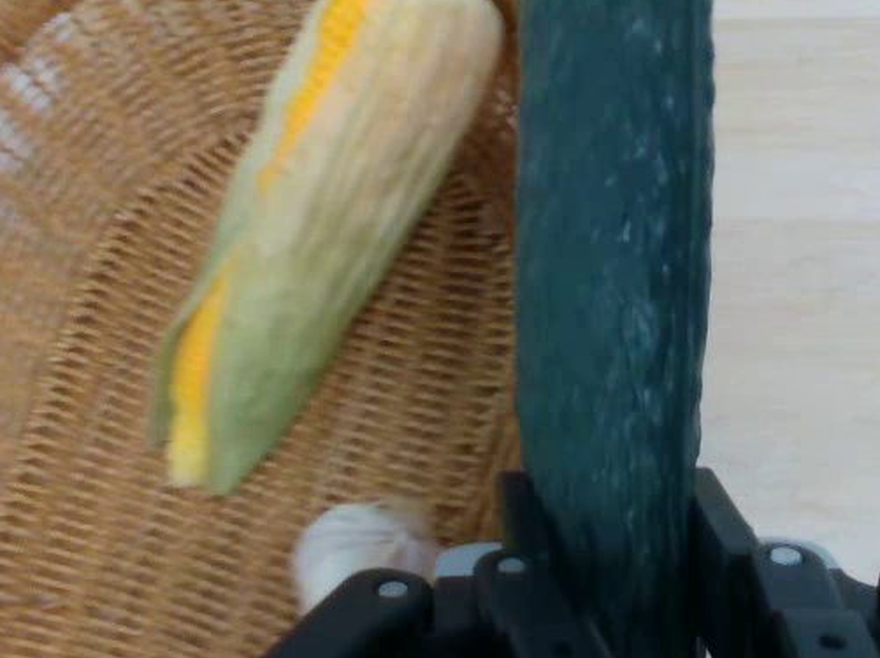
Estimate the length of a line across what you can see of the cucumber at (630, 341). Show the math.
Actual size ≈ 2.9 cm
Opposite edges: (519, 340), (704, 342)
Size in pixels = √((704 - 519)² + (342 - 340)²) = 185 px
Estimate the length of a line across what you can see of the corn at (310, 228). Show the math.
Actual size ≈ 5.3 cm
Opposite edges: (228, 188), (389, 267)
Size in pixels = √((389 - 228)² + (267 - 188)²) = 179 px
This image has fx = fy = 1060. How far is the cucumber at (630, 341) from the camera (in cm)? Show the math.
Distance = focal length · actual size / size in pixels = 1060 · 2.9 / 185 = 16.6 cm
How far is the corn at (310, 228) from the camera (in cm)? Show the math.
Distance = focal length · actual size / size in pixels = 1060 · 5.3 / 179 = 31.4 cm
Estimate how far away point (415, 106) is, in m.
0.301
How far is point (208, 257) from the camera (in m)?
0.327
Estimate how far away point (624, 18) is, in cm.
15.3
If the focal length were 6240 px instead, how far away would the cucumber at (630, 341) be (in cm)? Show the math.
Distance = focal length · actual size / size in pixels = 6240 · 2.9 / 185 = 97.8 cm
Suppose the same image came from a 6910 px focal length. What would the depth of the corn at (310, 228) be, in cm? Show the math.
Distance = focal length · actual size / size in pixels = 6910 · 5.3 / 179 = 204.6 cm
